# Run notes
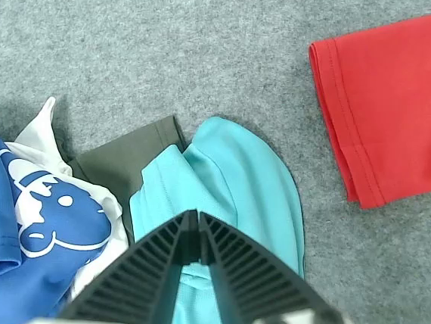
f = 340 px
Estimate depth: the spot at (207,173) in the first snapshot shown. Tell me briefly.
Its depth is about 275 millimeters.
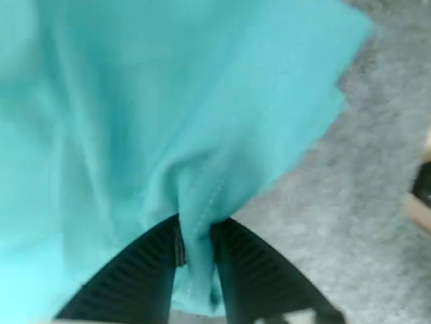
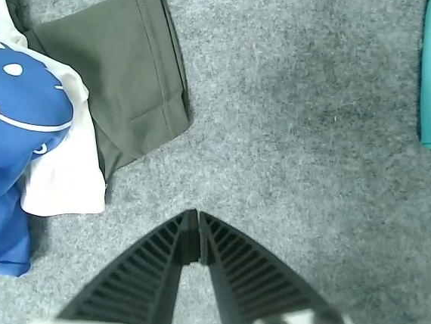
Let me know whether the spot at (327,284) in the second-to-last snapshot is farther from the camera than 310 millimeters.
no
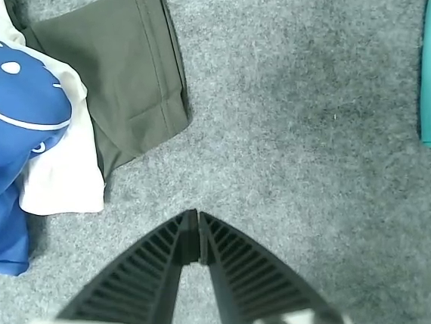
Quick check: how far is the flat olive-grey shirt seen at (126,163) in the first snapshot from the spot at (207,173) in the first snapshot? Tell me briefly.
74 millimeters or so.
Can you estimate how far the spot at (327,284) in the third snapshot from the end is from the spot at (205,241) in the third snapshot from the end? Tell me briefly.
About 71 millimeters, straight-line.
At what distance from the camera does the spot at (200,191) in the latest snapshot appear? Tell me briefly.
237 millimeters, roughly.
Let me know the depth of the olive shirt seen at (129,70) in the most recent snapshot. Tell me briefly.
Maybe 222 millimeters.
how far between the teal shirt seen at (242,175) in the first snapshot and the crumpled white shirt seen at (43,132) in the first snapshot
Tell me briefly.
approx 174 millimeters
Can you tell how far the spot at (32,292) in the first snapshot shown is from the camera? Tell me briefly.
I'd say 229 millimeters.
